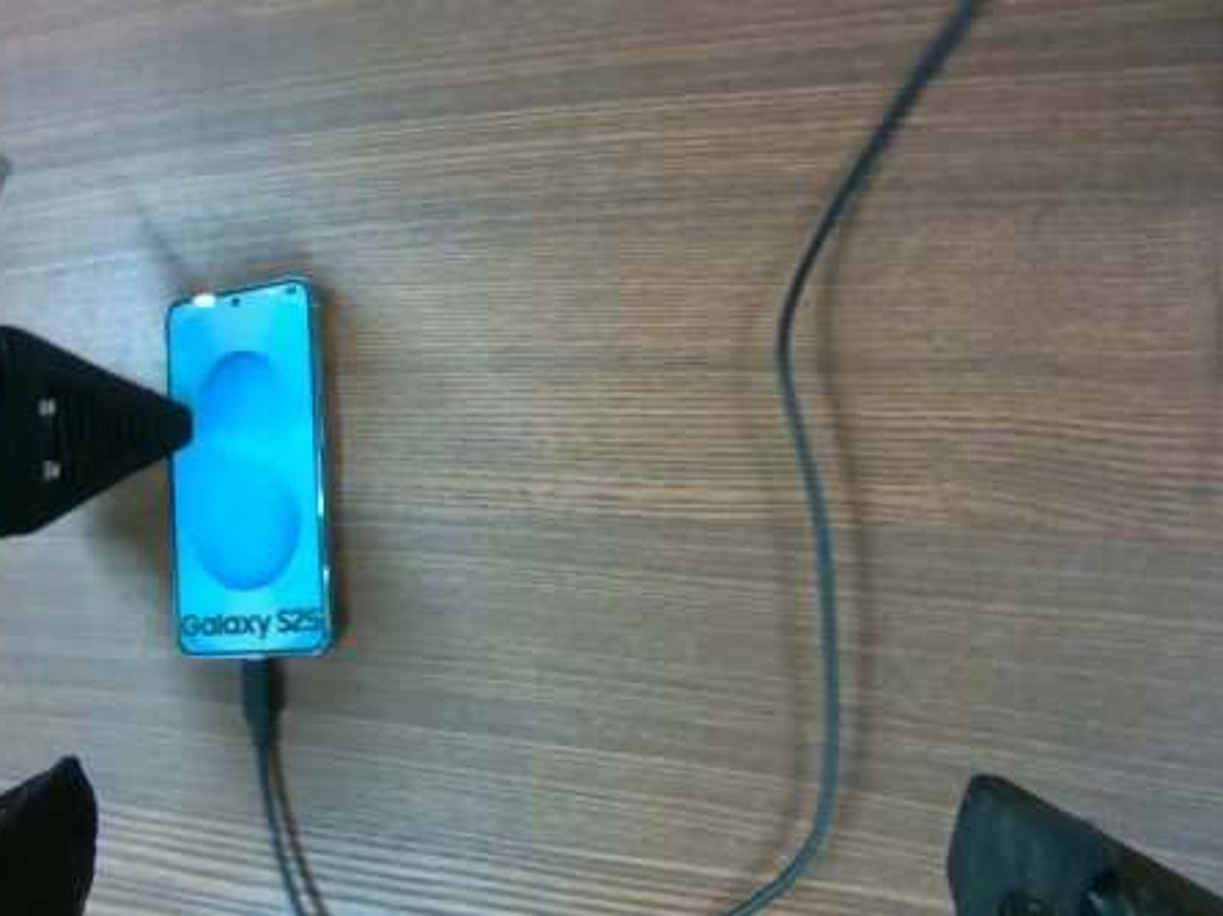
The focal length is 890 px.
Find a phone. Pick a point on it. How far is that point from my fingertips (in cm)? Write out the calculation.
Where the fingertips would meet: at (521, 817), depth ≈ 9.5 cm
Phone: at (242, 338), depth ≈ 35.4 cm
Ahead = object depth - fingertip depth = 35.4 - 9.5 = 25.9 cm
Right of the fingertips ≈ -11.2 cm
Down from the fingertips ≈ -9.5 cm
Straight-line distance = √(ahead² + right² + down²) = √(25.9² + (-11.2)² + (-9.5)²) = 29.8 cm
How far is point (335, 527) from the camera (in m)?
0.347
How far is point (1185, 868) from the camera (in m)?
0.262
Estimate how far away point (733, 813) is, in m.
0.299
